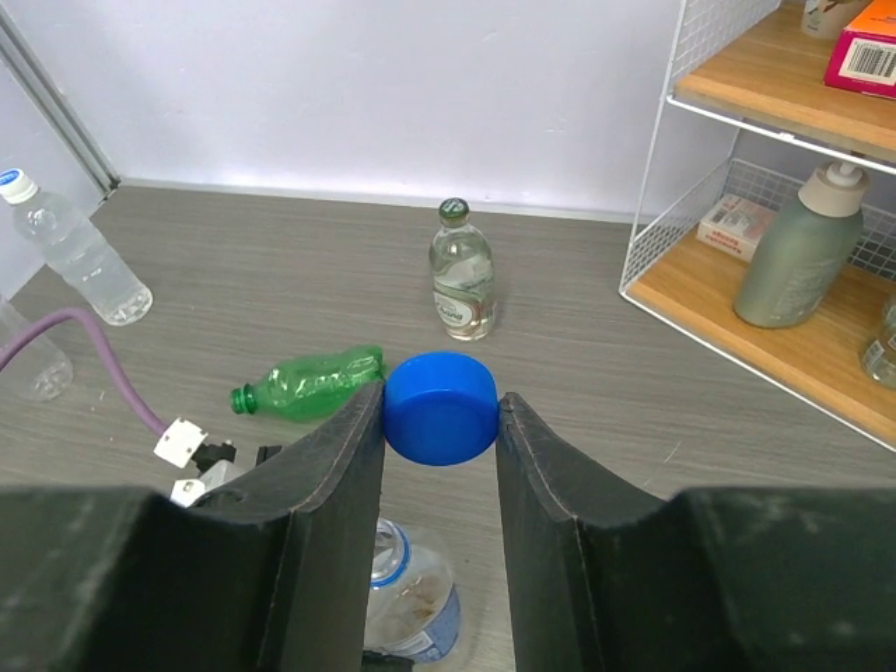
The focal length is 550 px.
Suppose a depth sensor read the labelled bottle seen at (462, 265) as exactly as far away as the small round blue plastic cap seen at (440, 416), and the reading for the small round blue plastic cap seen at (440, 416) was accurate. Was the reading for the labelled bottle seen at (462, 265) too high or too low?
Too low
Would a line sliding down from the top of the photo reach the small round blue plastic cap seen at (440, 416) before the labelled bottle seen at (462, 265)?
No
